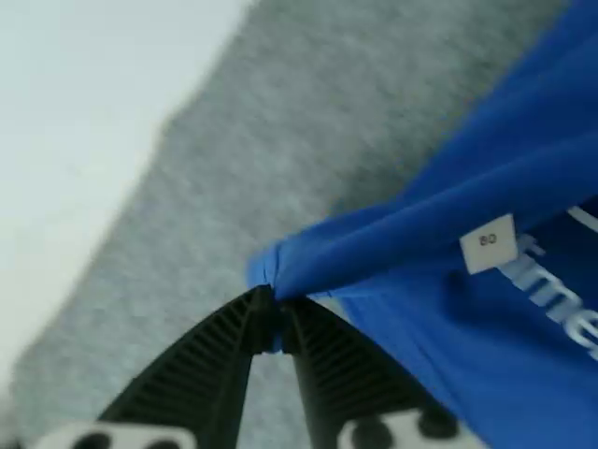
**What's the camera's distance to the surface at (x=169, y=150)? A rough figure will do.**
The surface at (x=169, y=150) sits 36cm from the camera.

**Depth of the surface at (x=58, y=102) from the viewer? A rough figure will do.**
The z-distance from the camera to the surface at (x=58, y=102) is 31cm.

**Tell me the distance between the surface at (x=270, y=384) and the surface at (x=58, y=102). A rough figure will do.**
The vector from the surface at (x=270, y=384) to the surface at (x=58, y=102) has a length of 25cm.

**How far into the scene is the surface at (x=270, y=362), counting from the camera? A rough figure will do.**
The range from the camera to the surface at (x=270, y=362) is 26cm.

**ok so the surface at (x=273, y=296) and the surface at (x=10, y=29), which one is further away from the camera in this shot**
Comparing how far the surface at (x=273, y=296) and the surface at (x=10, y=29) are from the camera, the farther is the surface at (x=10, y=29).

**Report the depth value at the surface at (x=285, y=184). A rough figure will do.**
The distance between the lens and the surface at (x=285, y=184) is 27cm.

